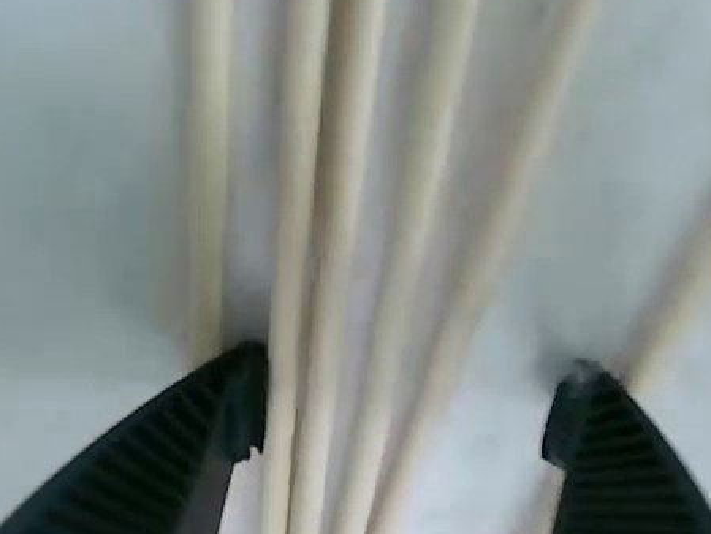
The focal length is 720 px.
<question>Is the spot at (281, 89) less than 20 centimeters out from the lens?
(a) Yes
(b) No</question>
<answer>a</answer>
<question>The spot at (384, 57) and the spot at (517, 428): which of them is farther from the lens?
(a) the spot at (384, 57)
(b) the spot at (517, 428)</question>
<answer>b</answer>
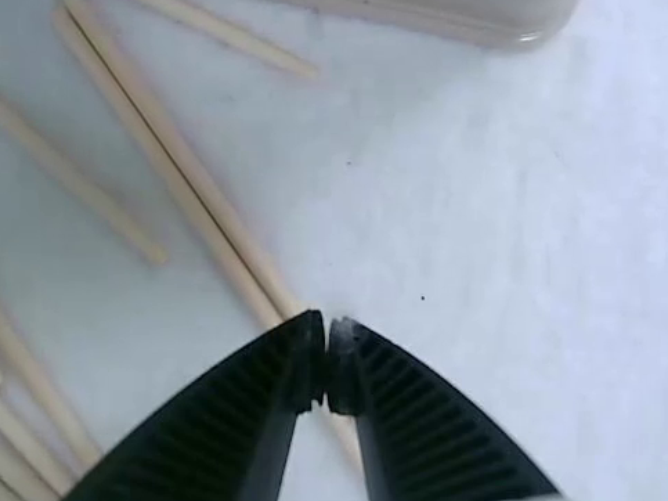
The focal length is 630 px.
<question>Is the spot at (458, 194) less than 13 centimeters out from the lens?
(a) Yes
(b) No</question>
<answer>b</answer>
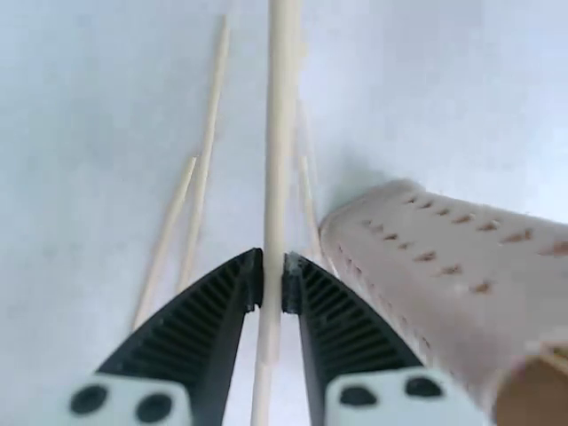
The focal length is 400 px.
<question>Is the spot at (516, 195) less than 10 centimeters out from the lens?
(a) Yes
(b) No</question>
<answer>b</answer>
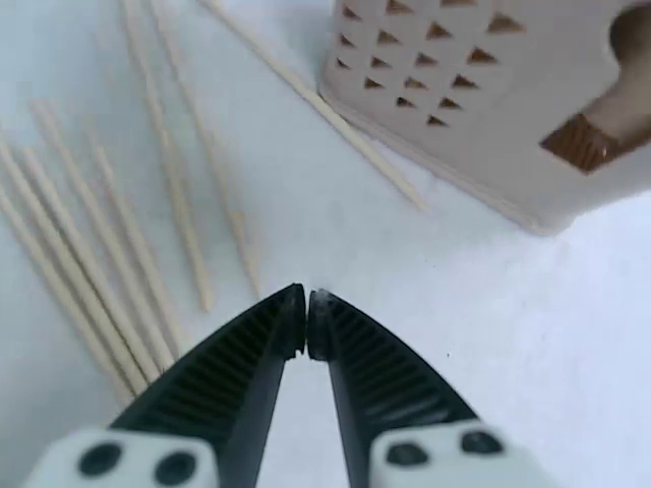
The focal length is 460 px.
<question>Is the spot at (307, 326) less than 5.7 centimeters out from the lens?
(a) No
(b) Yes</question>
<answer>a</answer>
